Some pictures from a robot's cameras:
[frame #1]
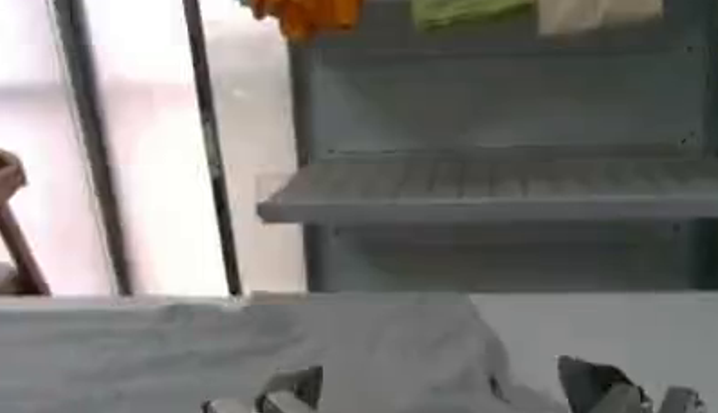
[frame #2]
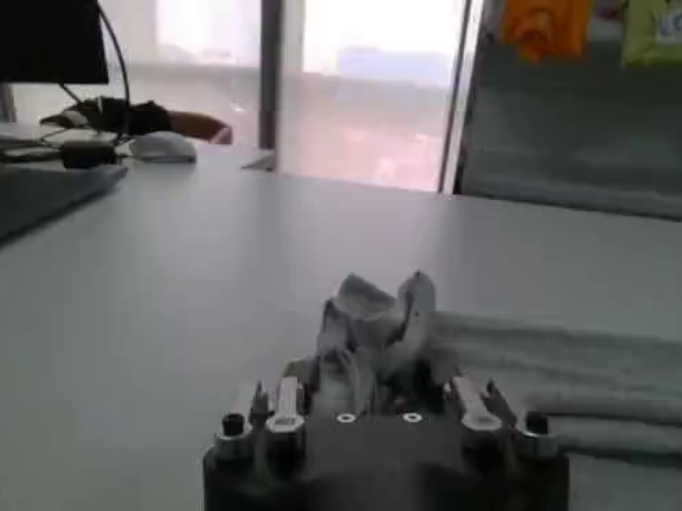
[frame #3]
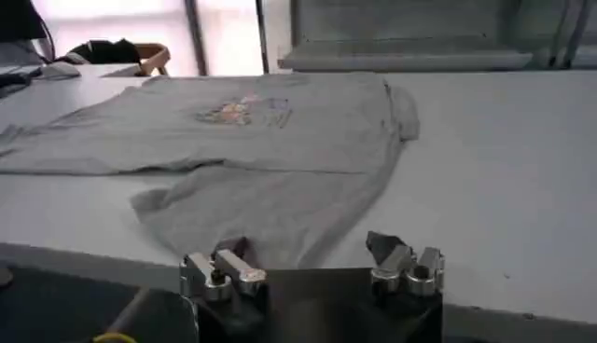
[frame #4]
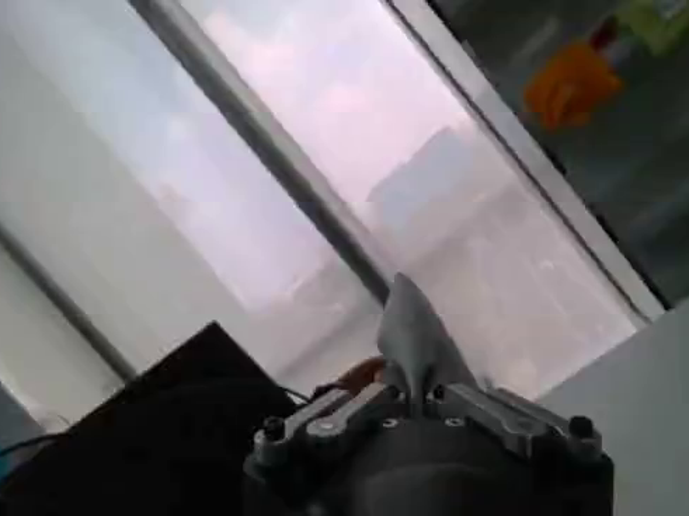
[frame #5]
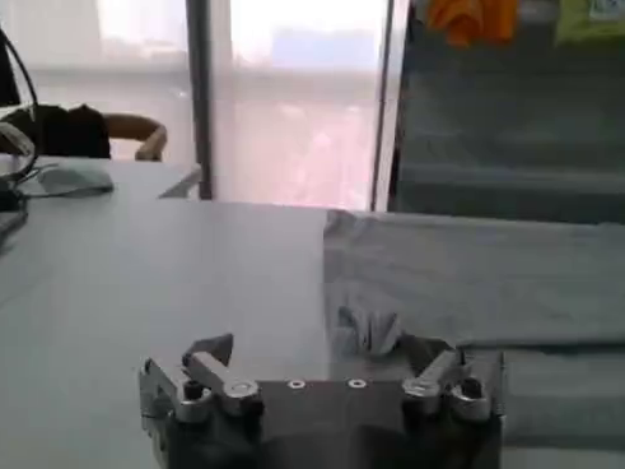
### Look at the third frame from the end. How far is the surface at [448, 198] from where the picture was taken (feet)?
0.9

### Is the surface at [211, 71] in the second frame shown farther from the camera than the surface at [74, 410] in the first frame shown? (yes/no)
yes

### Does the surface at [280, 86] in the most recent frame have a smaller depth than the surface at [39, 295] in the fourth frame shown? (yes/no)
yes

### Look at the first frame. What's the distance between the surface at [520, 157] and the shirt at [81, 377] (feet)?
3.3

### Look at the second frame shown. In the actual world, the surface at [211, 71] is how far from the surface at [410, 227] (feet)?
5.3

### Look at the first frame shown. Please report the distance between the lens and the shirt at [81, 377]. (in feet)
1.4

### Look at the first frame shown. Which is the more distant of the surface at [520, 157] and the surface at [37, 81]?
surface at [37, 81]

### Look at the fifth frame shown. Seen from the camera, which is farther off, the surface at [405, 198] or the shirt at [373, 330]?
surface at [405, 198]

